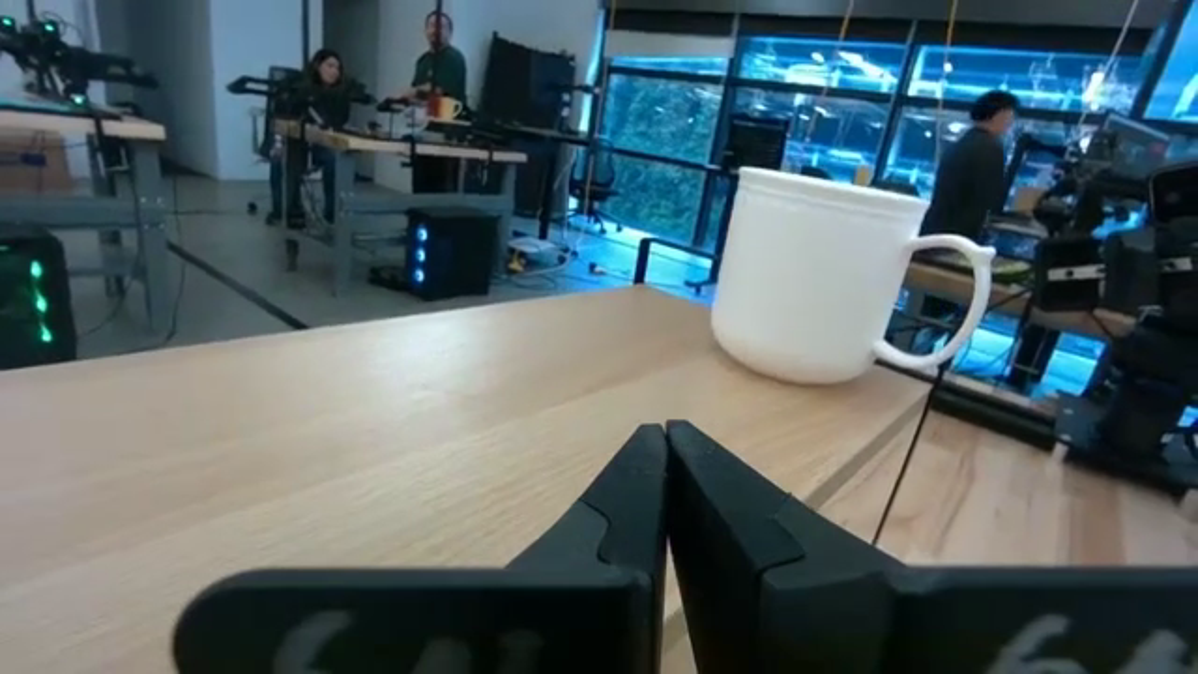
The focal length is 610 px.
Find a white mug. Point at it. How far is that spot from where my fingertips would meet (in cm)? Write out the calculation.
Where the fingertips would meet: at (661, 449), depth ≈ 11.0 cm
White mug: at (826, 240), depth ≈ 25.9 cm
Forward = object depth - fingertip depth = 25.9 - 11.0 = 14.9 cm
Right of the fingertips ≈ 8.5 cm
Down from the fingertips ≈ -6.3 cm
Total distance = √(forward² + right² + down²) = √(14.9² + 8.5² + (-6.3)²) = 18.3 cm
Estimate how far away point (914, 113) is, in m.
4.049
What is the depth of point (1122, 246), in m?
0.481
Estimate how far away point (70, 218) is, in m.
1.999
